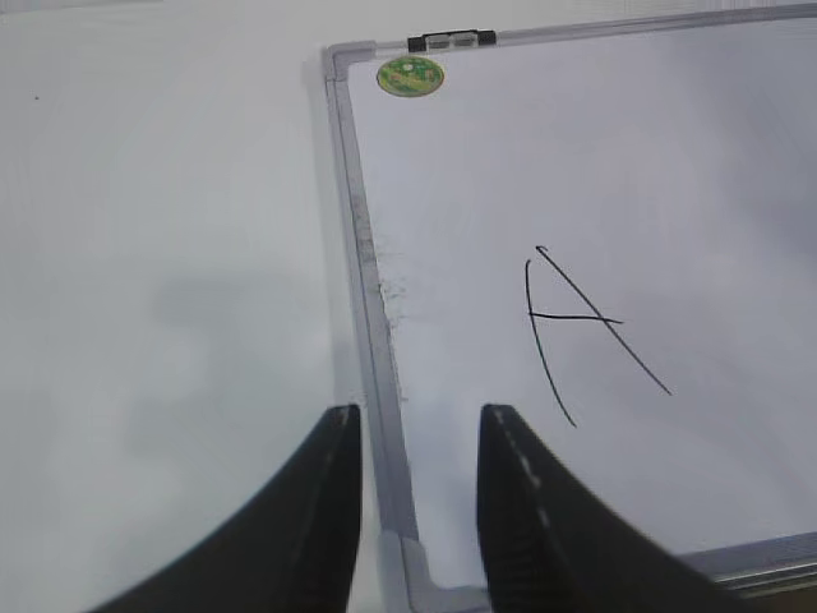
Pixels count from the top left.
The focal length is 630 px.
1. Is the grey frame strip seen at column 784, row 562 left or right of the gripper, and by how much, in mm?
right 164 millimeters
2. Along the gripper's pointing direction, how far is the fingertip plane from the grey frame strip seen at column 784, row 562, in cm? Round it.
approximately 12 centimeters
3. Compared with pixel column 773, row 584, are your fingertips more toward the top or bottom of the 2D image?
top
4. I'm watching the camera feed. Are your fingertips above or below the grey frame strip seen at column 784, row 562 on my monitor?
above
